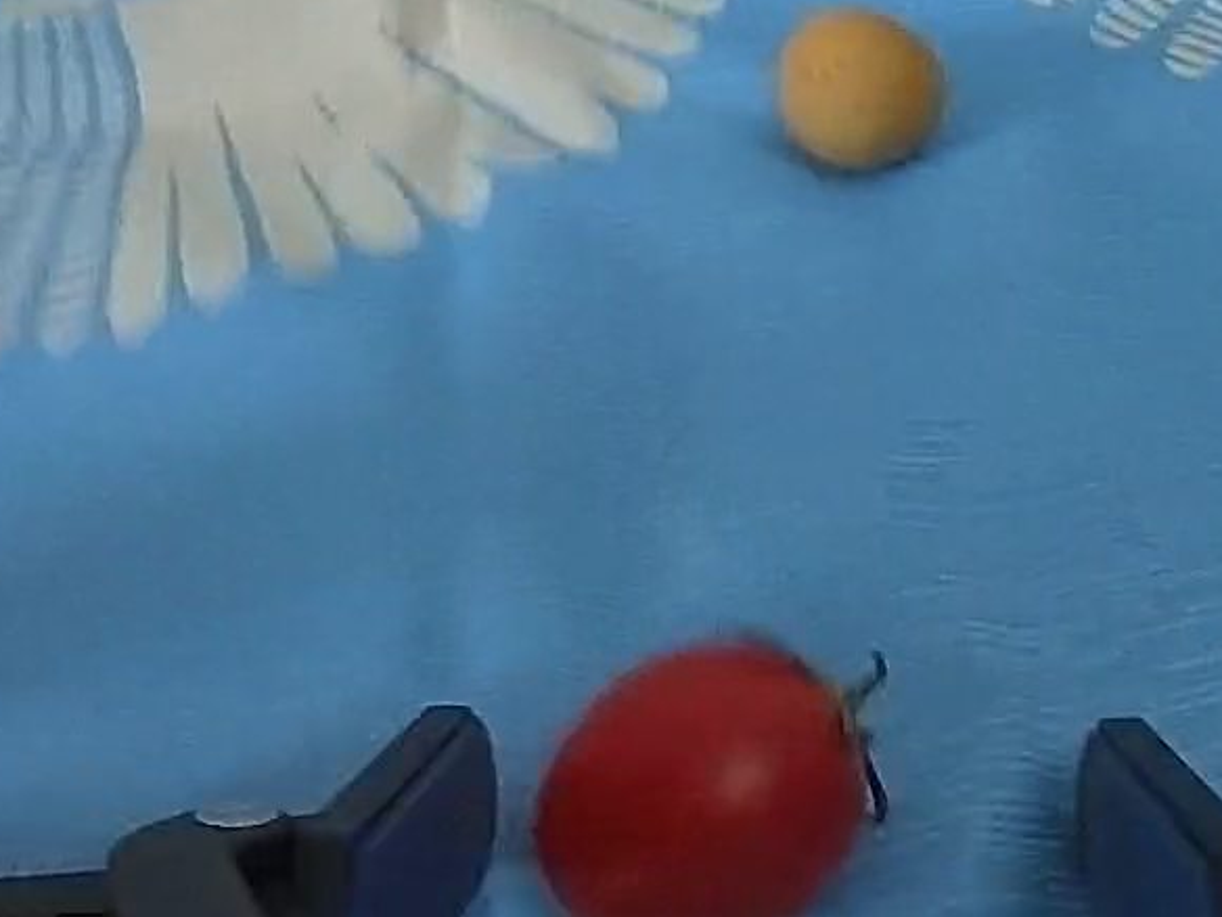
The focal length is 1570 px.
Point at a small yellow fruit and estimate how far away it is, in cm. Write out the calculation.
Pixel: (858, 76)
Edge pixels: (779, 90), (944, 90)
Span in the image = 944 - 779 = 165 px
True span ≈ 2.7 cm
Distance from the camera = focal length · true span / span in the image = 1570 · 2.7 / 165 = 25.7 cm
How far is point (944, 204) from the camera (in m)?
0.24
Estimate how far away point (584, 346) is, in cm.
21.9
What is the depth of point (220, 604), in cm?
18.3
